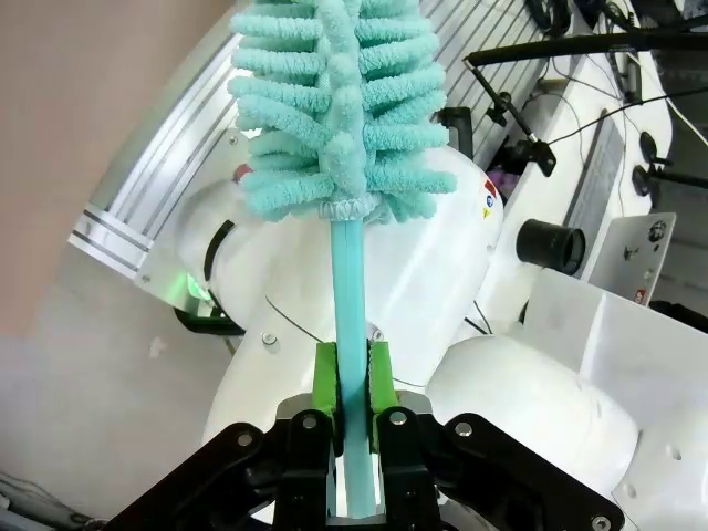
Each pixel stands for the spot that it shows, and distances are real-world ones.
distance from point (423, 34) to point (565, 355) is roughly 51.7 cm
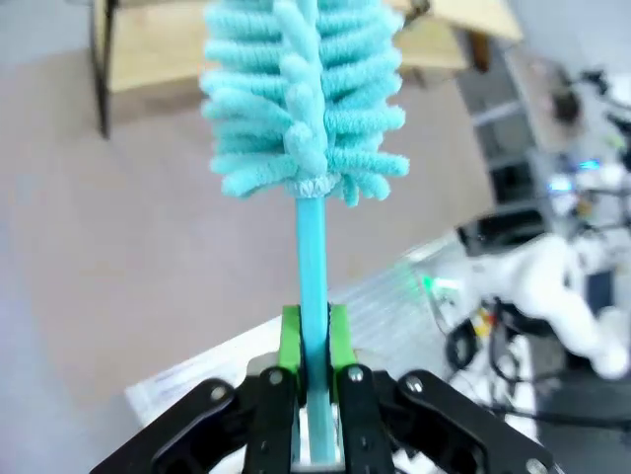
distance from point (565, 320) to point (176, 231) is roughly 92.5 cm
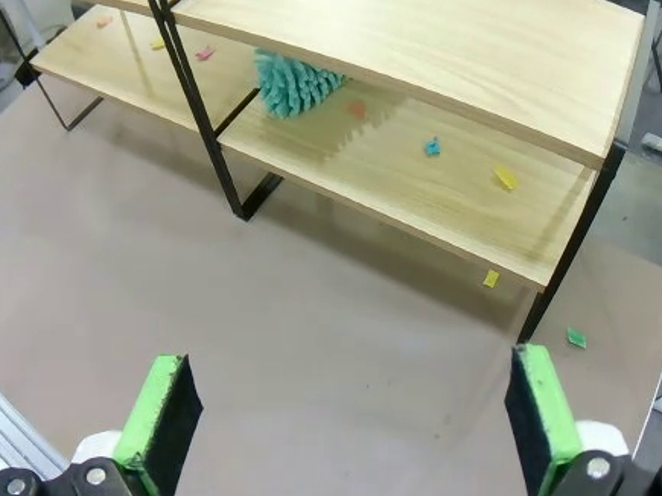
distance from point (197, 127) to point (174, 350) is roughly 27.4 cm
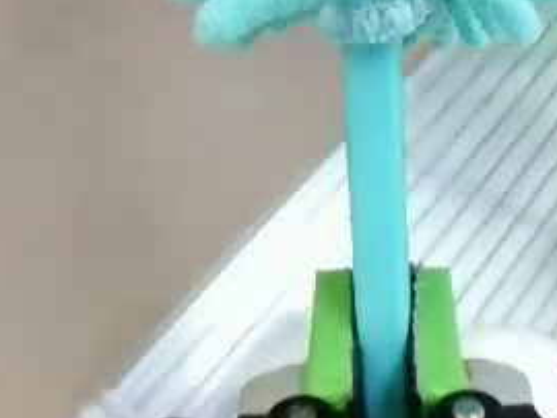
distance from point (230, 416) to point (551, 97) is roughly 53.2 cm
